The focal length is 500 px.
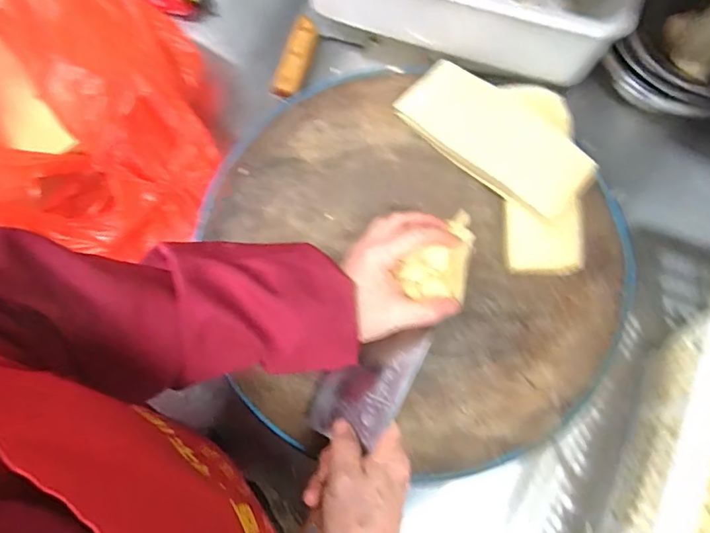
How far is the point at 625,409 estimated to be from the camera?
0.503 metres

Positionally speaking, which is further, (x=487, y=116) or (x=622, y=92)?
(x=622, y=92)

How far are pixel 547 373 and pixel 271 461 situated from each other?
0.273 m

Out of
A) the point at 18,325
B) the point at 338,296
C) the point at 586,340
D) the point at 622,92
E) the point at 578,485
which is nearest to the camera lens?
the point at 18,325

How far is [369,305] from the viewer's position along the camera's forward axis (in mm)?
401

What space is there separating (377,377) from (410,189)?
0.636ft

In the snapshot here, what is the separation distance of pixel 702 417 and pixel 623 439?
0.142 metres

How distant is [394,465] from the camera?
36.4cm

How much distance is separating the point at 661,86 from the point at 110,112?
21.64 inches

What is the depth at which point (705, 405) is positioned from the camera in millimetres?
359

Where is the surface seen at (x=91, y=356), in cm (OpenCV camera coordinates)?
(-15.7, 5.4, 29.9)

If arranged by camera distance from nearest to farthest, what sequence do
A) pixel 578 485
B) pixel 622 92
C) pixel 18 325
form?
1. pixel 18 325
2. pixel 578 485
3. pixel 622 92

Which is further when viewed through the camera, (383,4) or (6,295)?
(383,4)

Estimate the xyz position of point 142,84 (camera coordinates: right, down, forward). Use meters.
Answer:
(-0.209, -0.179, 0.493)

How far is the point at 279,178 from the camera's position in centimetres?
50.6

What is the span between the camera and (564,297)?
18.40 inches

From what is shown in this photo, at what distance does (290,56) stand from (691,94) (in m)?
0.435

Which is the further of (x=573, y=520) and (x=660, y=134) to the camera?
(x=660, y=134)

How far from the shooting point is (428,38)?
0.513 m

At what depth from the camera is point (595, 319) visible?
18.20 inches

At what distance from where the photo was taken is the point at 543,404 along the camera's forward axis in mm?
443

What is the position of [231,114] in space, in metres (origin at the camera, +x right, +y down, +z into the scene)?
(-0.160, -0.196, 0.647)

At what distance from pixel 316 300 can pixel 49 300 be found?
177mm
